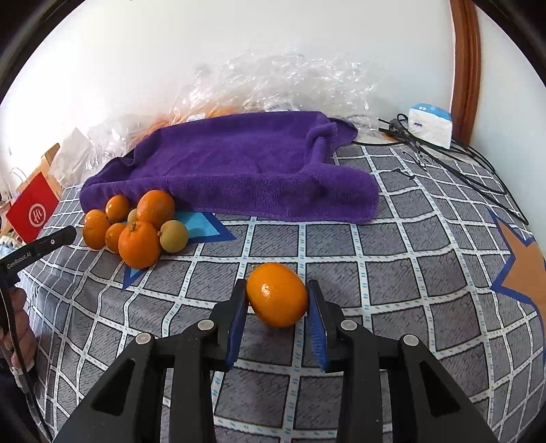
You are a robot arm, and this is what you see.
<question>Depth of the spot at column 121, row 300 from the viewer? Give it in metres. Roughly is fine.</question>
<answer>0.13</answer>
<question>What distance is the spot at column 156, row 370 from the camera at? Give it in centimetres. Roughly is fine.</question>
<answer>5</answer>
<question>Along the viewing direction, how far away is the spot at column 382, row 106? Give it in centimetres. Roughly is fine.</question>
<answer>39</answer>
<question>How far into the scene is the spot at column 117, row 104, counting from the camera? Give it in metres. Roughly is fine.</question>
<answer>0.42</answer>
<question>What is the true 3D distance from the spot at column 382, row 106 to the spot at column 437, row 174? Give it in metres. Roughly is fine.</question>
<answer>0.29</answer>
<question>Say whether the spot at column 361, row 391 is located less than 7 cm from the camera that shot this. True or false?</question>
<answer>True</answer>
